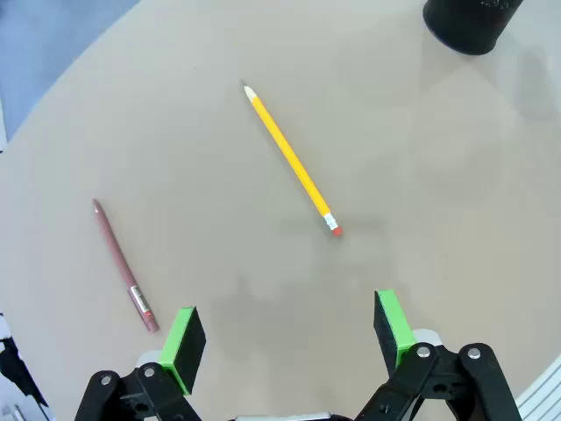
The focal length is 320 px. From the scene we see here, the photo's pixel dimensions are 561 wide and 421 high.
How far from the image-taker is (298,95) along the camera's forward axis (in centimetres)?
26.3

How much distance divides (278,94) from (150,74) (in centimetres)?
14.4

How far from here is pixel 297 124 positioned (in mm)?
261

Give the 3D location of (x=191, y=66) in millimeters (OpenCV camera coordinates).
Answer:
(-92, -153, 284)

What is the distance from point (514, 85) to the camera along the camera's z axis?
0.231 m

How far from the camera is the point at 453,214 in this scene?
233mm

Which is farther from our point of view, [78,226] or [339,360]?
[78,226]

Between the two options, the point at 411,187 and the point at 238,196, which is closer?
the point at 411,187

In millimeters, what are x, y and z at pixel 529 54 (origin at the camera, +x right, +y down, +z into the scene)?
(261, -174, 229)

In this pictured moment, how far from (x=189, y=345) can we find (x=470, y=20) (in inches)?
11.92

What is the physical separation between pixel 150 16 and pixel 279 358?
0.394 meters

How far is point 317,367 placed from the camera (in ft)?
0.783

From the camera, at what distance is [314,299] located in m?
0.245

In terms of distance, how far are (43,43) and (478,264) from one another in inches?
25.52

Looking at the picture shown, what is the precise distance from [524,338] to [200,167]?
0.331 meters

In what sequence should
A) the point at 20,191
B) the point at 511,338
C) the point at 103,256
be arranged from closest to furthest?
the point at 511,338 → the point at 103,256 → the point at 20,191

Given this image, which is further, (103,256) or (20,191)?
(20,191)

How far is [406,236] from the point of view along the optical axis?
238 millimetres

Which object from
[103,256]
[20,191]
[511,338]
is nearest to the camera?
[511,338]

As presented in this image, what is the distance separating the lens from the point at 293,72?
0.266 meters

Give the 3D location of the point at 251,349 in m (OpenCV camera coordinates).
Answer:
(-0.027, 0.108, 0.249)

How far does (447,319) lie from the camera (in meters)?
0.226

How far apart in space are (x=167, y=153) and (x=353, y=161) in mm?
167
